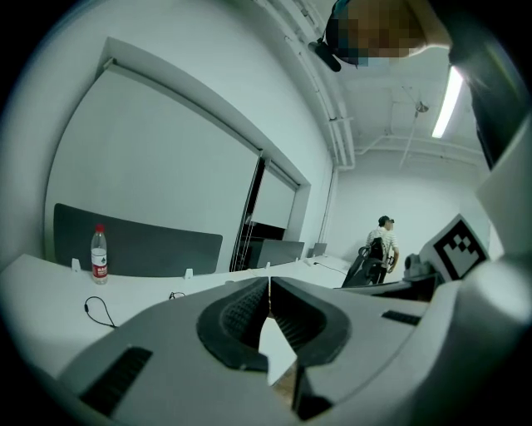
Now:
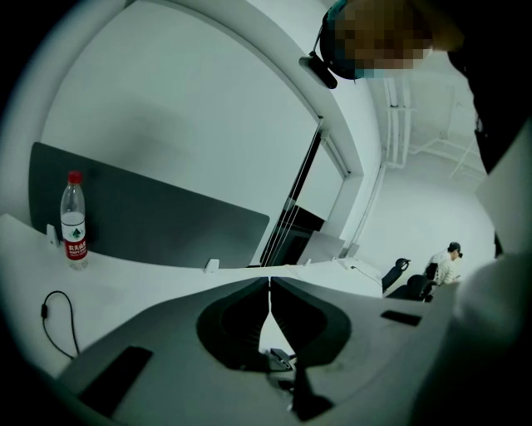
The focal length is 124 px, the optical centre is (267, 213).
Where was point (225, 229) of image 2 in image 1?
[193, 248]
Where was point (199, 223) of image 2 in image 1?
[176, 246]
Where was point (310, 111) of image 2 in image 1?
[249, 147]
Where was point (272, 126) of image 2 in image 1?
[218, 168]
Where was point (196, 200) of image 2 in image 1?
[172, 233]
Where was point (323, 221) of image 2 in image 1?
[284, 229]
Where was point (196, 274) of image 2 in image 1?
[179, 280]
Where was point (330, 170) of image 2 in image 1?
[280, 187]
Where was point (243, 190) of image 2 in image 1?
[204, 219]
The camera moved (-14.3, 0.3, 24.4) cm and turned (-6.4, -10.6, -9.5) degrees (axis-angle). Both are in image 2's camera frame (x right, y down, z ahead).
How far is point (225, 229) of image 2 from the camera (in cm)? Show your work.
Same point in image 1: (193, 248)
Lens distortion: too large to triangulate
Estimated depth ≈ 37.2 cm
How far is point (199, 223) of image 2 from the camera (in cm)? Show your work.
Same point in image 1: (176, 246)
Lens distortion: too large to triangulate
Estimated depth ≈ 31.7 cm
